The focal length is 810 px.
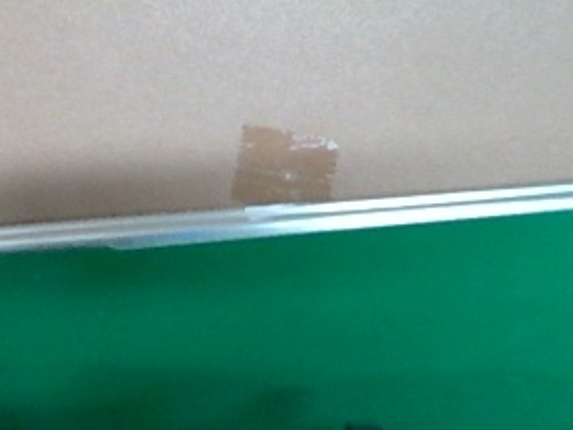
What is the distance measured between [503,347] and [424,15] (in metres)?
0.103

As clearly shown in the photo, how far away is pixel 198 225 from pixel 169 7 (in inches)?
3.31

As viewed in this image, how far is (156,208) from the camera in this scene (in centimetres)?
24.2

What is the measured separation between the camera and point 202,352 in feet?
0.580

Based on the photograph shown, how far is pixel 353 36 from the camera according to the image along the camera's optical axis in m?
0.238

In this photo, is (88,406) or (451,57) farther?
(451,57)

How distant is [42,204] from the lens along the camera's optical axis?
0.238 meters

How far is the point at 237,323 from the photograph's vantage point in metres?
0.176

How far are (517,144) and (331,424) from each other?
0.365 feet

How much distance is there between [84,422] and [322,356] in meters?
0.055

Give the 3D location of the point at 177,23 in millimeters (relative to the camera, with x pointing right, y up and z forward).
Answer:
(-32, 56, 232)

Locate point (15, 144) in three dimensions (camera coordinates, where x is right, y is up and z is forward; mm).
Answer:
(-82, 21, 234)

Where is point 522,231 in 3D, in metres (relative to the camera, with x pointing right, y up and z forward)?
(0.049, -0.003, 0.178)

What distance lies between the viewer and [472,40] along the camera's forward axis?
0.795ft

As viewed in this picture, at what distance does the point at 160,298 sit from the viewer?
0.174 m

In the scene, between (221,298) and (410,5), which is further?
(410,5)

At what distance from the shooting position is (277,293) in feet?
0.577

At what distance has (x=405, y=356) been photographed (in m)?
0.182

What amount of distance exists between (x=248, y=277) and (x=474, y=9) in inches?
4.61

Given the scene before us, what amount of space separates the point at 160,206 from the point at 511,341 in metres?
0.108

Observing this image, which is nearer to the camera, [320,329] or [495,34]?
[320,329]
